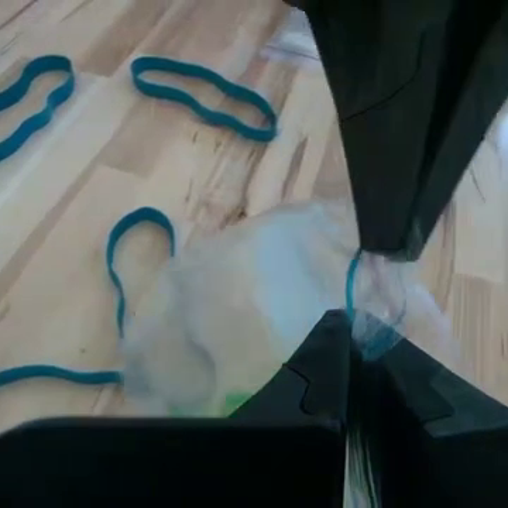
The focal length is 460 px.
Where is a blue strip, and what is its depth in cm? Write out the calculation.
Position in the image: (144, 64)
Endpoints: (132, 61), (277, 127)
Span in pixels = √((277 − 132)² + (127 − 61)²) = 159 px
True span ≈ 16.2 cm
Depth = focal length × true span ÷ span in pixels = 460 × 16.2 ÷ 159 = 46.9 cm
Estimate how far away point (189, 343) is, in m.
0.302
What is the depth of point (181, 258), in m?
0.339
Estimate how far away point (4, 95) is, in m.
0.393
